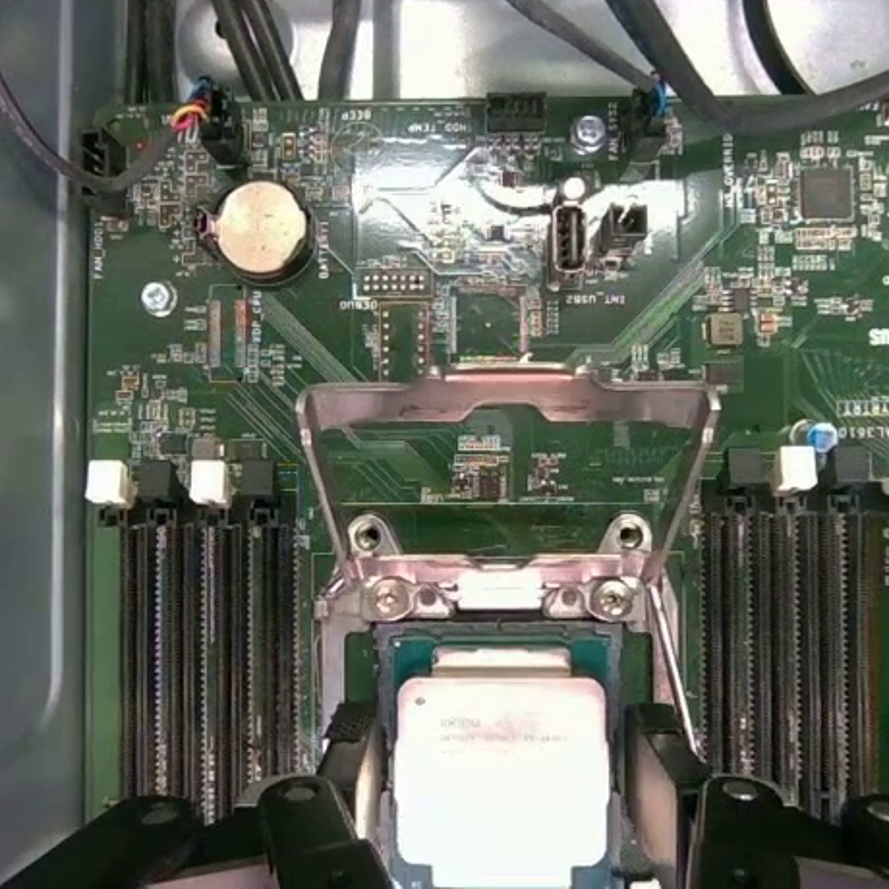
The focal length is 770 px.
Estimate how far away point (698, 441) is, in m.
0.163
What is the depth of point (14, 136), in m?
0.146
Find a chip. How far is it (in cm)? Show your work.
Position in the image: (824, 184)
Opposite edges: (801, 194), (851, 194)
Size in pixels = 851 − 801 = 50 px
Physical size ≈ 1.1 cm
Distance = focal length × physical size / size in pixels = 770 × 1.1 / 50 = 16.9 cm
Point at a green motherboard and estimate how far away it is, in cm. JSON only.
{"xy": [866, 279], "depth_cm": 16.6}
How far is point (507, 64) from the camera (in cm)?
18.2
